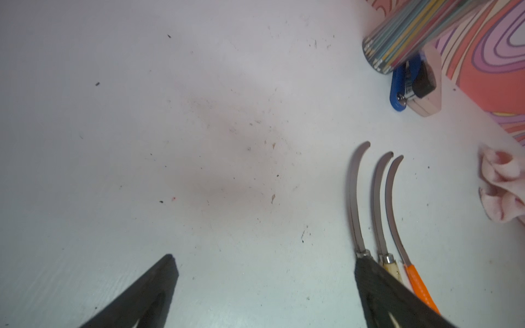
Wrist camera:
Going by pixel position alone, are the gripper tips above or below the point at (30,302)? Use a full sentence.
The gripper tips appear above the point at (30,302) in the picture.
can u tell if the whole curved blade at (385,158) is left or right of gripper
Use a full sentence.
Measured against the claw, the whole curved blade at (385,158) lies right.
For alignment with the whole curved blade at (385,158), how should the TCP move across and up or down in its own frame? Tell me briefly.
Move 8.1 in right and 1.9 in down.
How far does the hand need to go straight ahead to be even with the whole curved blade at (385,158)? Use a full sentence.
The remaining forward travel before the fingers are even with the whole curved blade at (385,158) is 8.4 in.
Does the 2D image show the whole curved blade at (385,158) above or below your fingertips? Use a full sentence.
The whole curved blade at (385,158) appears above the fingertips in the 2D image.
